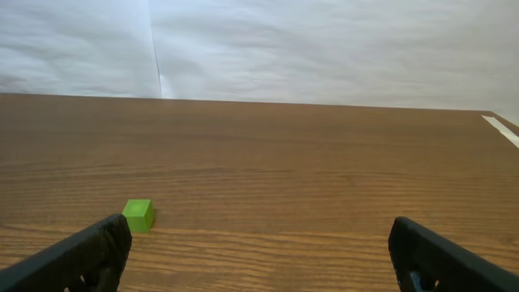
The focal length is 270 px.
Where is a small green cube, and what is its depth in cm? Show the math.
Pixel: (139, 213)
Endpoints: (138, 199), (138, 231)
Size in the image = 231 - 199 = 32 px
Real size ≈ 3.6 cm
Distance = focal length · real size / size in the image = 270 · 3.6 / 32 = 30.4 cm
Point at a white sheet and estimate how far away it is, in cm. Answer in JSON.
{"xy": [76, 44], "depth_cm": 57.0}
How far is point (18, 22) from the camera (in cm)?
54.8
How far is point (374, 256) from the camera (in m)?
0.285
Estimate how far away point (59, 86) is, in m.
0.623
